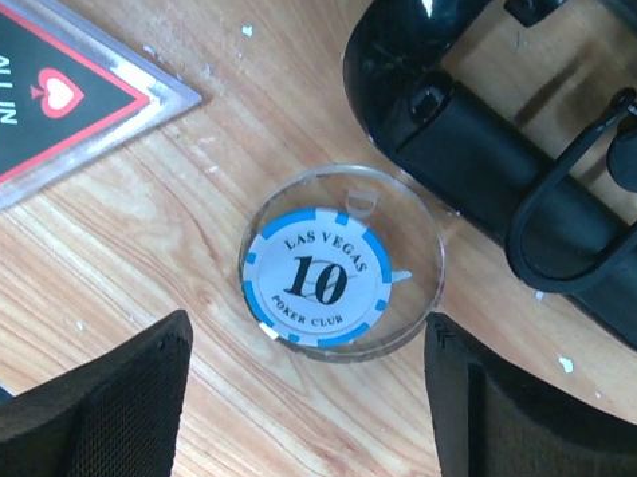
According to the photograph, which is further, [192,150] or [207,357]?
[207,357]

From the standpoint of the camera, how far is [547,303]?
0.167 meters

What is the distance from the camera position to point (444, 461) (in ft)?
0.401

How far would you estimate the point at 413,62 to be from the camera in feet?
0.390

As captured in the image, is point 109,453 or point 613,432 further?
point 109,453

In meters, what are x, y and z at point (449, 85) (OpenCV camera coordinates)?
(0.029, -0.034, 0.127)

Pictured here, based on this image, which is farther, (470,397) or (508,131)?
(508,131)

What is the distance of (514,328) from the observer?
0.558 ft

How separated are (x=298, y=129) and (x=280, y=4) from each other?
31 millimetres

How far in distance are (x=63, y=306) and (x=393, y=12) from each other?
0.130 meters

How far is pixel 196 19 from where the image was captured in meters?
0.147

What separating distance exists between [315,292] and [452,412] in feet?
0.167

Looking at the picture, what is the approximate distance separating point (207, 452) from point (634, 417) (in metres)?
0.140

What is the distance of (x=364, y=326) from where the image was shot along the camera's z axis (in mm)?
154

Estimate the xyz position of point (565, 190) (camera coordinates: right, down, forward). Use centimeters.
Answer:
(5.7, -1.1, 13.3)

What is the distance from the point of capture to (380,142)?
0.140 metres

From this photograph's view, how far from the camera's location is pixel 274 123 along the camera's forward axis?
155 millimetres

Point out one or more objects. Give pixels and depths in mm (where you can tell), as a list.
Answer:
- case handle (574,216): 134 mm
- clear round holder (338,263)
